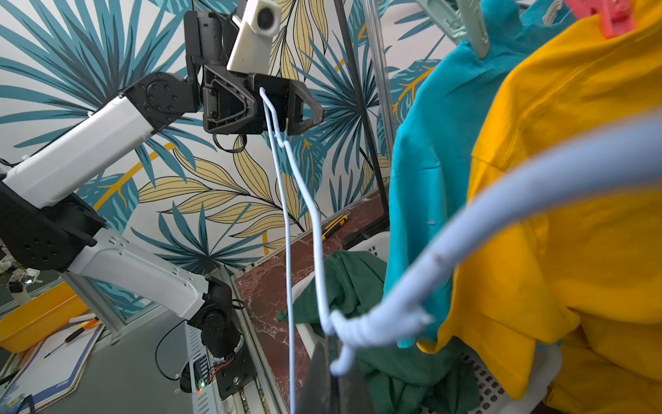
What is the depth value of point 548,312? Give it in mm. Digits only. 193
Depth of point 106,30 minus depth of point 245,399? Give it in mm. Digits only. 80
Please report the distance between the lens and point 79,140. Give it in mm. Digits only. 337
Calculate the distance from point 559,125 to point 418,163. Give it in mm. Digits only. 88
What is the direct line distance between point 548,312 and point 79,140? Give it in mm. Digits only. 525
How far is point 106,30 to point 391,405? Give it in mm. Digits only. 829
